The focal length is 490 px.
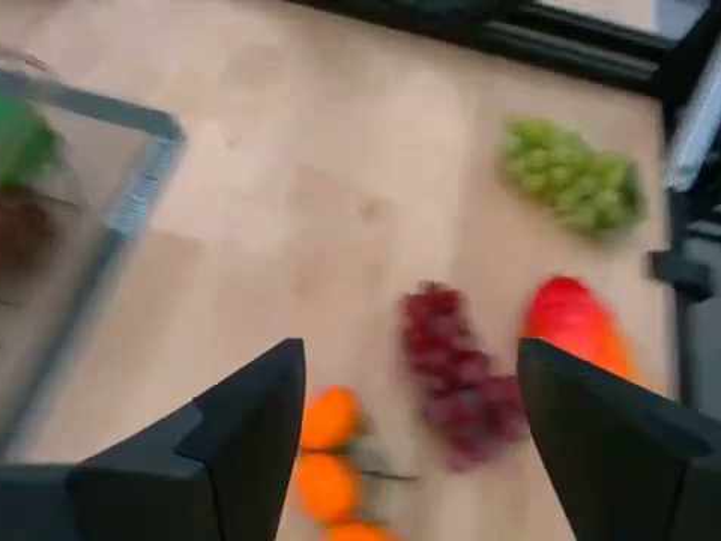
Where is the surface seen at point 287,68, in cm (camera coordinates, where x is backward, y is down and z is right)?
(-45.2, -18.7, -6.7)

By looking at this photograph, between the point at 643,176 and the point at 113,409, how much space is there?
1.558 feet

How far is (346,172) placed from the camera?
40.9 centimetres

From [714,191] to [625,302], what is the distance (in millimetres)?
294

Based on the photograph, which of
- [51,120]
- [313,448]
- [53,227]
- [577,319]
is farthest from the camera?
[51,120]

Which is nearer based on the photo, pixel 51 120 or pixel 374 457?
pixel 374 457

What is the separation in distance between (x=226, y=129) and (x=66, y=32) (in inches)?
7.14

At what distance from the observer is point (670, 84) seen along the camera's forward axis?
475 mm

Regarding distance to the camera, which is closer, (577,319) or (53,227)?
(577,319)

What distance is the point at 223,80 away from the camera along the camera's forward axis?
43.7cm

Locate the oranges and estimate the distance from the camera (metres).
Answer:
[329,450], 0.284 metres

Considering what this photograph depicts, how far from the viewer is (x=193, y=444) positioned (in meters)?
0.061

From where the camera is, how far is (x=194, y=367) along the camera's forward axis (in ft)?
1.079

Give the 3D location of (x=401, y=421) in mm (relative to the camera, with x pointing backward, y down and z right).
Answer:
(-328, 102, 28)

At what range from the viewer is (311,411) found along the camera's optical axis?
28.4 centimetres

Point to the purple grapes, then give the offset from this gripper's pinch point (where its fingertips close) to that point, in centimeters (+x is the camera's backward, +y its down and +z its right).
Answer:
(452,374), offset (-19.4, 4.5, 4.7)

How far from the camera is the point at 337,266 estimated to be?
37.2 centimetres

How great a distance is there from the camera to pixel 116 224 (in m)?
0.367

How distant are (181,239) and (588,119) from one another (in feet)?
1.277
